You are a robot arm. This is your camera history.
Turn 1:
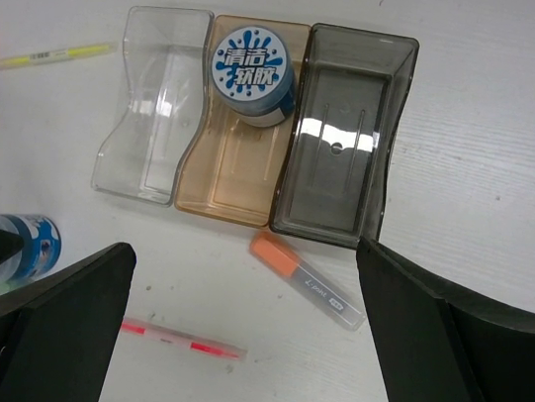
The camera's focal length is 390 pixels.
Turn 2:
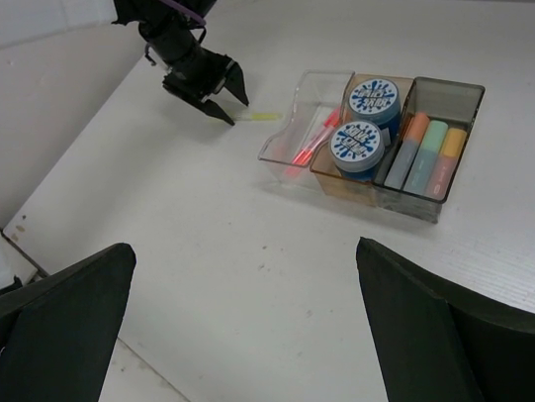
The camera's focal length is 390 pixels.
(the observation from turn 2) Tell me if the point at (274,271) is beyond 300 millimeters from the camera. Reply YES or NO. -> YES
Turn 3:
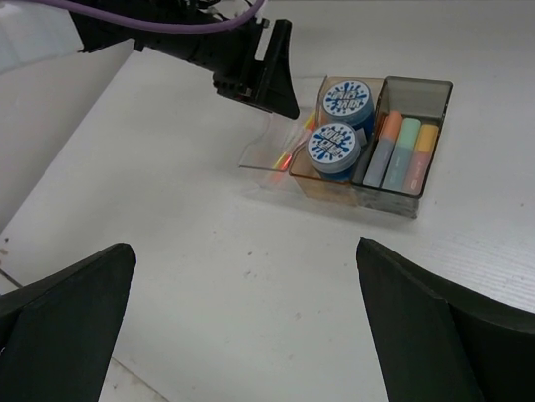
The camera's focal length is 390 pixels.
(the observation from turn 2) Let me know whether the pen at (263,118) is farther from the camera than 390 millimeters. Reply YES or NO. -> YES
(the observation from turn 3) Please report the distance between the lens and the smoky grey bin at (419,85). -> Roughly 480 millimeters
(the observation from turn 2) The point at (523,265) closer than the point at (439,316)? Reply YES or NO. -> NO
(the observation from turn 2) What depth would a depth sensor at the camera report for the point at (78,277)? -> Roughly 104 millimeters
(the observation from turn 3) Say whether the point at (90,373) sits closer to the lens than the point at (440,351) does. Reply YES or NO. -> NO
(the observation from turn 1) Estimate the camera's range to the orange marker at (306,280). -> Roughly 343 millimeters
